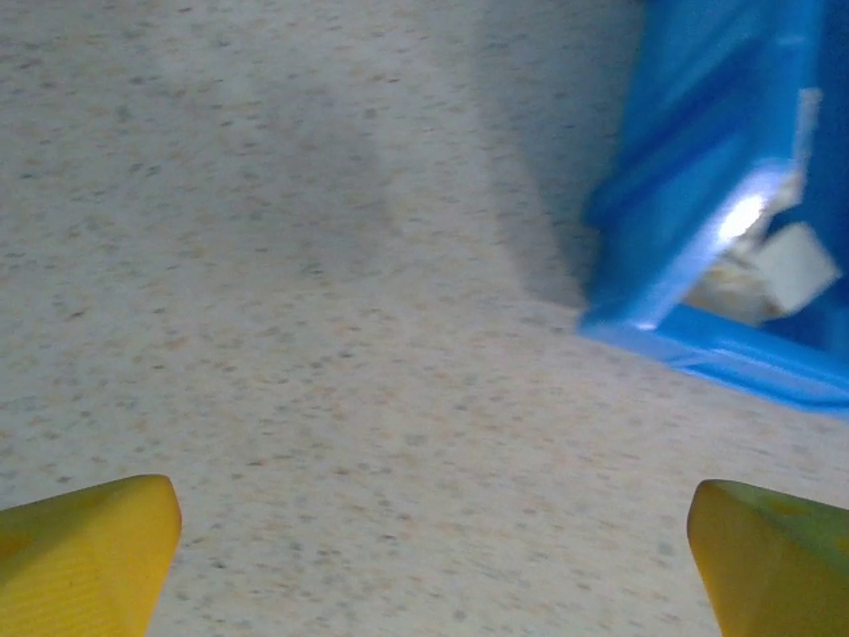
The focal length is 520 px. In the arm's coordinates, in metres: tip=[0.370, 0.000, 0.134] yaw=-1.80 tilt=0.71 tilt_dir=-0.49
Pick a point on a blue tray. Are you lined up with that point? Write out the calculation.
Blue tray: pixel (723, 72)
Where the gripper would land if it went straight down: (367, 463)
Offset right in the picture ≈ 0.093 m
Offset up in the picture ≈ 0.119 m
Picture right, in the arm's axes = (cos(yaw), sin(yaw)) = (cos(-1.80), sin(-1.80)) = (-0.227, -0.974)
Picture up, in the arm's axes = (-sin(yaw), cos(yaw)) = (0.974, -0.227)
Move = offset right × picture right + offset up × picture up = 0.093 × (-0.227, -0.974) + 0.119 × (0.974, -0.227) = (0.095, -0.118) m
New position = tip + move = (0.370, 0.000) + (0.095, -0.118) = (0.465, -0.118) m
Length of the move = √(0.095² + (-0.118)²) = 0.151 m
Lined up (within 0.02 m)? 0.151 ≥ 0.02, so no
